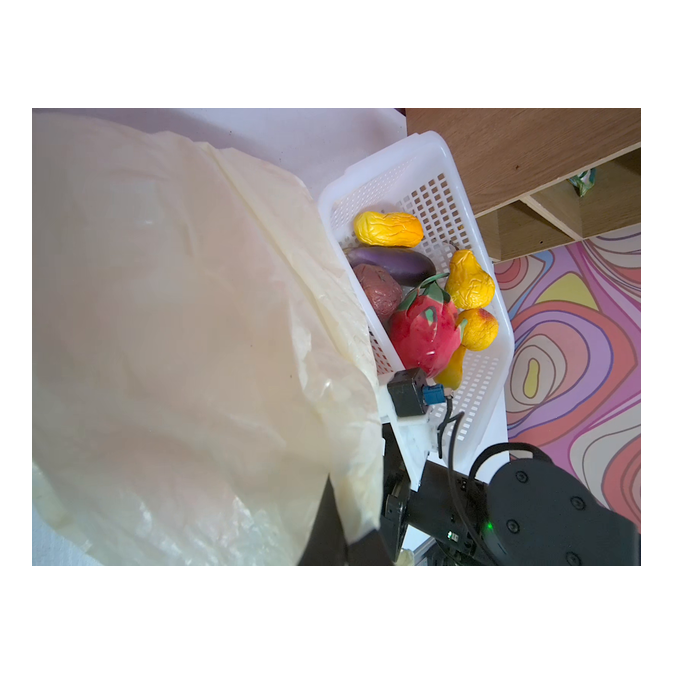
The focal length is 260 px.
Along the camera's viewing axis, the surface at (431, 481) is 22.5 cm out.
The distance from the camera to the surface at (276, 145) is 31.1 cm.
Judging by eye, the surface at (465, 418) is 37.9 cm from the camera.
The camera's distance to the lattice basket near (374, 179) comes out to 27.1 cm.
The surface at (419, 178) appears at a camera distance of 35.1 cm.
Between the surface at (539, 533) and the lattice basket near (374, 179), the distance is 29.9 cm.
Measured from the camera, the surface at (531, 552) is 13.7 cm away.
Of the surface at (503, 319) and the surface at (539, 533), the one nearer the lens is the surface at (539, 533).
